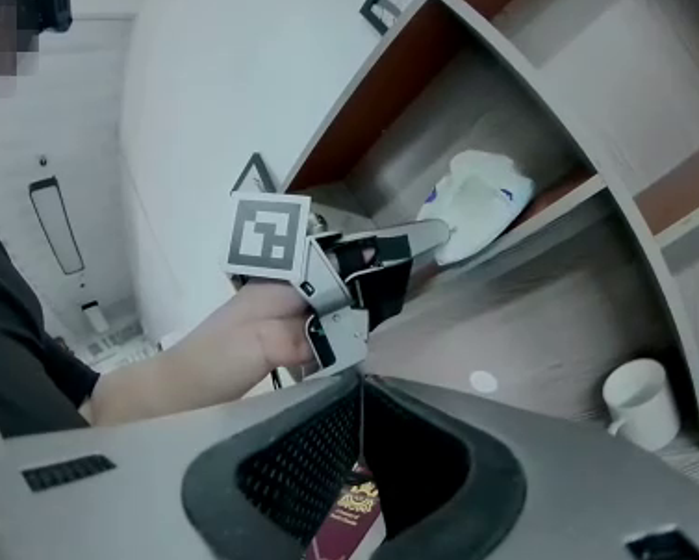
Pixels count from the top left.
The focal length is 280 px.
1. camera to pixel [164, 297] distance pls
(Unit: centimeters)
187.6 centimeters
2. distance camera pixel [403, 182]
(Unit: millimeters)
400 millimeters
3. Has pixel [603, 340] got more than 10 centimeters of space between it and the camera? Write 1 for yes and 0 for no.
1
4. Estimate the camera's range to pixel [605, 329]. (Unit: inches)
11.5 inches
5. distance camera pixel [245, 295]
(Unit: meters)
0.218 meters
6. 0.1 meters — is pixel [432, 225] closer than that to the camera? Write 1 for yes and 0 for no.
0
